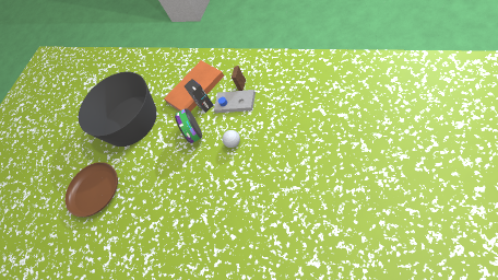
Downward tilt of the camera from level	54 deg
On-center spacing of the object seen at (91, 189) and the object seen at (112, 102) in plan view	8.6in
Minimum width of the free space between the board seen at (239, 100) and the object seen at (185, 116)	2.1in
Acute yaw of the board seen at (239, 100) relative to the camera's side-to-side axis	8 deg
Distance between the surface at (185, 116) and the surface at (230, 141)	5.1in
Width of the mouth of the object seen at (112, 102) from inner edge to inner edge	8.0in
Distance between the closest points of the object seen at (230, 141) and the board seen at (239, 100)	2.9in
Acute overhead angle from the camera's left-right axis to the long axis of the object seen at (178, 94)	47 deg
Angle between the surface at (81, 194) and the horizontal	1 deg
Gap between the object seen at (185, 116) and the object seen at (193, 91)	1.2in
